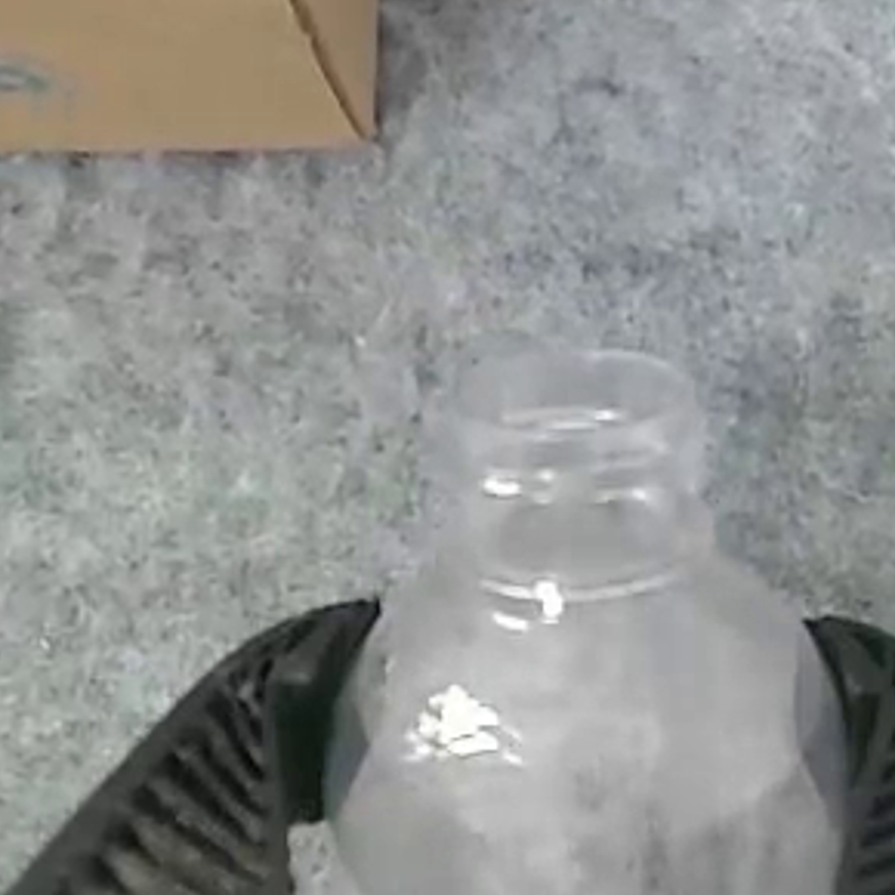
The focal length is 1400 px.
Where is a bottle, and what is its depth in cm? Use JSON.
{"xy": [591, 763], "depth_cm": 11.7}
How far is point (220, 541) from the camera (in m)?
0.186
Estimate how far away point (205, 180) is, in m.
0.192
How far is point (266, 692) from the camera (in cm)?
11.8
